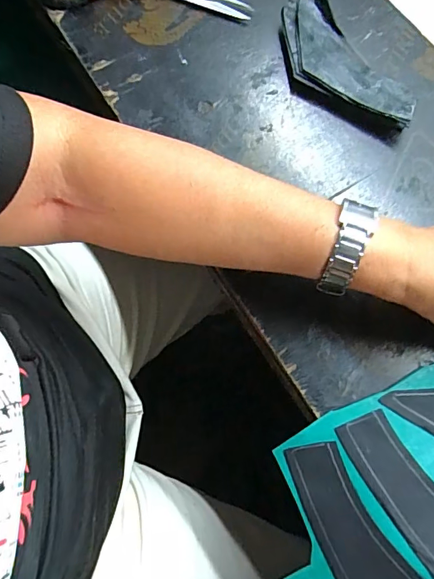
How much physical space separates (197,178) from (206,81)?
167mm

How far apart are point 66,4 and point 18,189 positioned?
0.810 ft

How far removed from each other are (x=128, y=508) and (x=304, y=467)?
0.636 ft

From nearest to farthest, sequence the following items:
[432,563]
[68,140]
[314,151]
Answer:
[68,140] < [432,563] < [314,151]

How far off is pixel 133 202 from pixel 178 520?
31.1cm

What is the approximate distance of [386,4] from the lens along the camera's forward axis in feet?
1.160

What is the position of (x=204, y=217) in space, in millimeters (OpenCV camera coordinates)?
(-7, -42, 241)

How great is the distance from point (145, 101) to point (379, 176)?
20.5 cm

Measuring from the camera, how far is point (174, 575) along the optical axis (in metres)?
0.397

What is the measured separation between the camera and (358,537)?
0.281 meters

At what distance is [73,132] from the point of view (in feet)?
0.781

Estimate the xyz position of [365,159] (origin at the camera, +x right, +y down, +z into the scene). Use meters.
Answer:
(0.120, -0.106, 0.328)

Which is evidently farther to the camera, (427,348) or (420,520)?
(427,348)

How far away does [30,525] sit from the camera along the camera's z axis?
26.1 centimetres

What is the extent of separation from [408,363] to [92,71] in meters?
0.346

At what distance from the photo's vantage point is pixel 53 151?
235 mm

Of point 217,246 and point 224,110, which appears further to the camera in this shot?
point 224,110

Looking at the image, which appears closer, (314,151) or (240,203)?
(240,203)

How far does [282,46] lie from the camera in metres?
0.348

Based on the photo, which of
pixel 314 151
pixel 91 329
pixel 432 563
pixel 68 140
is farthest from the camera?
pixel 91 329

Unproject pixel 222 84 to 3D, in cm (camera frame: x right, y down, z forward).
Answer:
(0.4, -17.8, 35.3)

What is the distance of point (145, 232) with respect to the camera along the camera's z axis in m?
0.252

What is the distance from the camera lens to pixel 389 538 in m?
0.272
